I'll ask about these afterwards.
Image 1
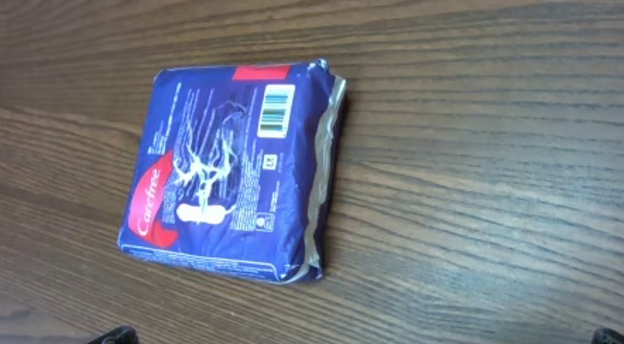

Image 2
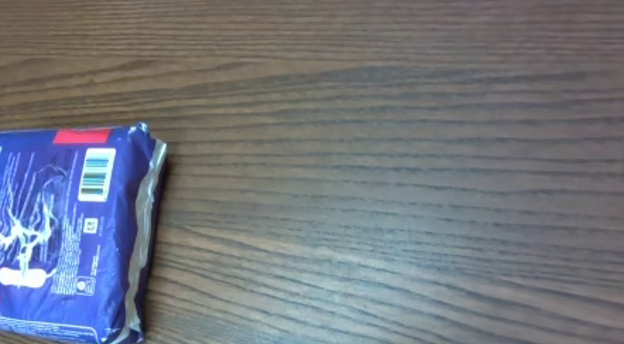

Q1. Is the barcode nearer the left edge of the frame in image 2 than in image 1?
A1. yes

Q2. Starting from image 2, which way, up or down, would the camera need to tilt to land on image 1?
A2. down

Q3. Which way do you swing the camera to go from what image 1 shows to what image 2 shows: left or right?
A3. right

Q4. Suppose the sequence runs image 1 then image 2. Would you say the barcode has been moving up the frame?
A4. no

